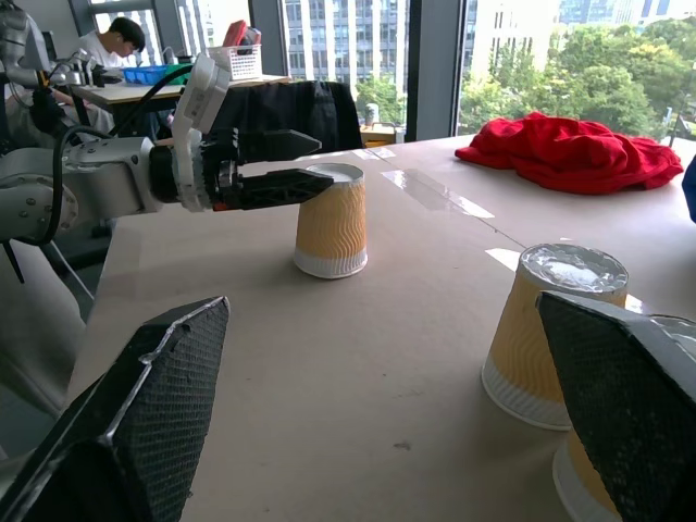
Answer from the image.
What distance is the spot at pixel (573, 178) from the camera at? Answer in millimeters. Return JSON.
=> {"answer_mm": 530}
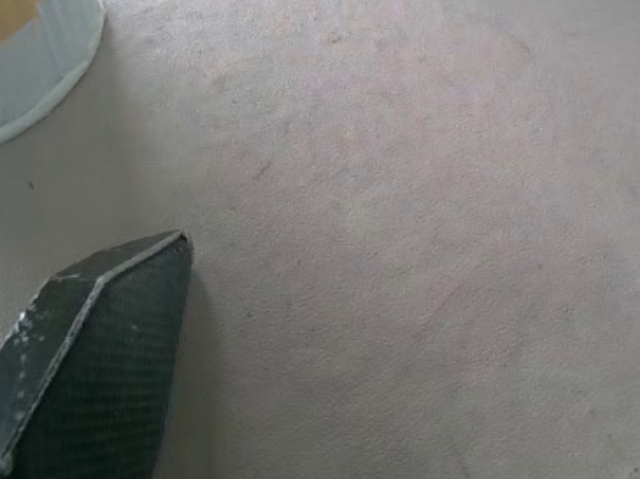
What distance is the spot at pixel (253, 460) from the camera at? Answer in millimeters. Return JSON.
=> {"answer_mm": 95}
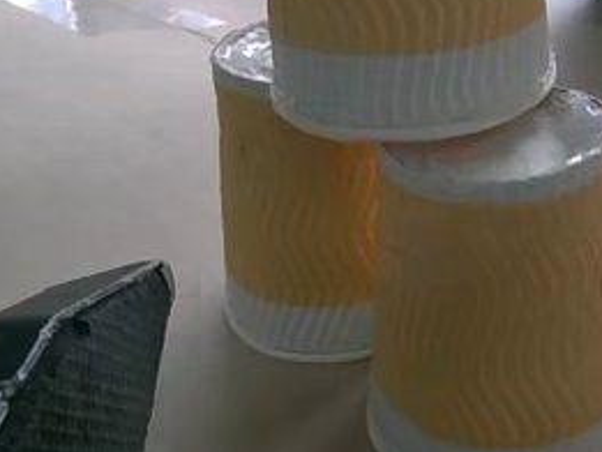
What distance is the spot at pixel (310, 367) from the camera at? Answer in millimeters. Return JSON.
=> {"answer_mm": 255}
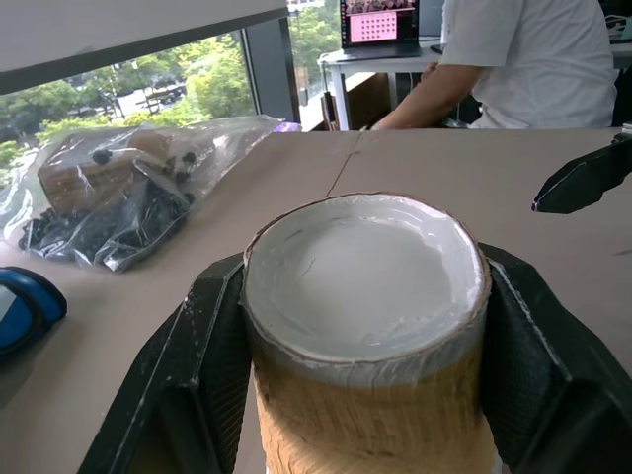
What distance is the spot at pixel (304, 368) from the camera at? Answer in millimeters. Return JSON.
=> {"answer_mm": 67}
